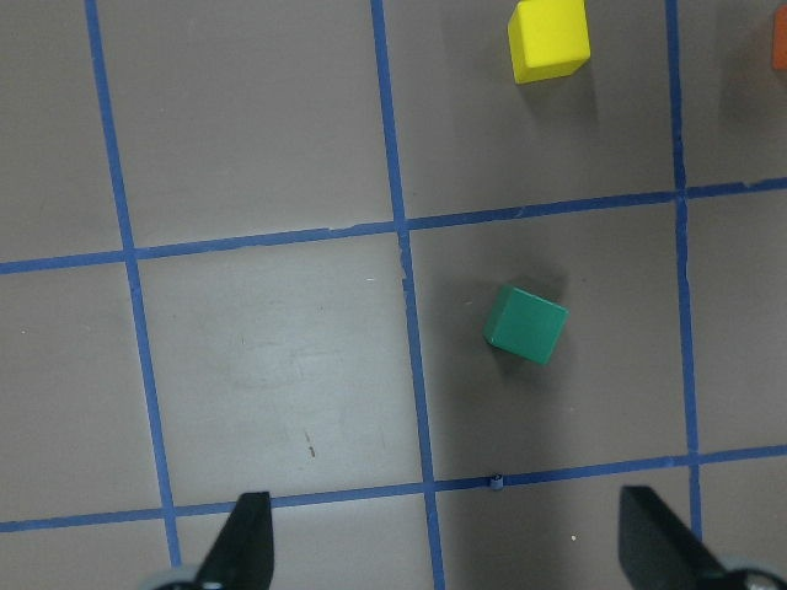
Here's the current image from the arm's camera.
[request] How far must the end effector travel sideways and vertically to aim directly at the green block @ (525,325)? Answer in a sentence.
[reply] Move 9 centimeters right and 0 centimeters up to align with the green block @ (525,325).
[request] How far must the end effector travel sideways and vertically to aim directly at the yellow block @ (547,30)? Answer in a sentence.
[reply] Move 10 centimeters right and 23 centimeters up to align with the yellow block @ (547,30).
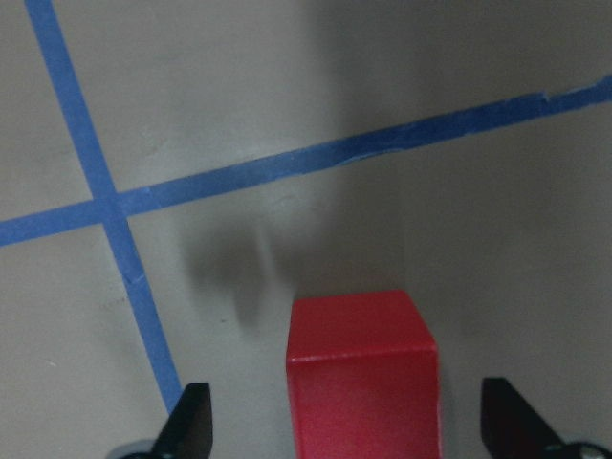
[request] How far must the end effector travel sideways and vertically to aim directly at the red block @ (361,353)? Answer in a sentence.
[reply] Move 0 centimeters right and 2 centimeters up to align with the red block @ (361,353).
